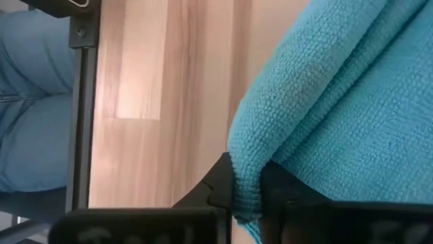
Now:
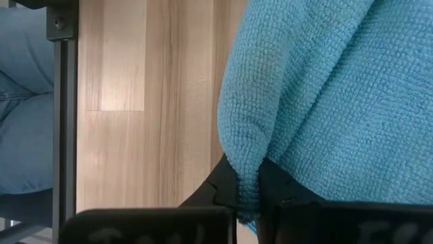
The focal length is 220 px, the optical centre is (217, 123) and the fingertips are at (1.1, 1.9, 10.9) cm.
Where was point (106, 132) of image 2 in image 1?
[121, 139]
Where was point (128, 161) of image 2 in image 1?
[142, 169]
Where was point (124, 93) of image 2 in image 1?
[140, 101]
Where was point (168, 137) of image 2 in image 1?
[183, 147]
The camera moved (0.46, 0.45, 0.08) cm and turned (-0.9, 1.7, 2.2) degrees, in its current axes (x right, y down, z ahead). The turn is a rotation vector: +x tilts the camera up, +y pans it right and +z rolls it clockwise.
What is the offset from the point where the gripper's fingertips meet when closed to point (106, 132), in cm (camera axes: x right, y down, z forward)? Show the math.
Match in image 1: (121, 139)
Lens distortion: small
Without the rotation = (121, 139) rotated by (0.9, -1.7, -2.2) degrees = (114, 140)
Parallax in x = 114 − 106 = 8 px, too small to triangulate
Depth ≈ 13.1 cm
Right of the camera = (x − centre x) × depth ÷ focal length = (106 − 217) × 13.1 ÷ 220 = -6.6 cm
Down from the camera = (y − centre y) × depth ÷ focal length = (132 − 123) × 13.1 ÷ 220 = 0.5 cm
From the fingertips = (right, down, depth) − fingertips = (-6.6, 0.5, 13.1) − (1.1, 1.9, 10.9) = (-7.7, -1.4, 2.2) cm
If I closed now, would that point be between the fingertips? no
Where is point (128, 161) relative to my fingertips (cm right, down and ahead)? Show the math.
Match in image 1: (142, 169)
Lens distortion: small
Without the rotation = (142, 169) rotated by (0.9, -1.7, -2.2) degrees = (137, 169)
Parallax in x = 137 − 128 = 9 px, too small to triangulate
Depth ≈ 12.7 cm
Right of the camera = (x − centre x) × depth ÷ focal length = (128 − 217) × 12.7 ÷ 220 = -5.1 cm
Down from the camera = (y − centre y) × depth ÷ focal length = (161 − 123) × 12.7 ÷ 220 = 2.2 cm
From the fingertips = (right, down, depth) − fingertips = (-5.1, 2.2, 12.7) − (1.1, 1.9, 10.9) = (-6.2, 0.3, 1.8) cm
If I closed now, would that point be between the fingertips? no
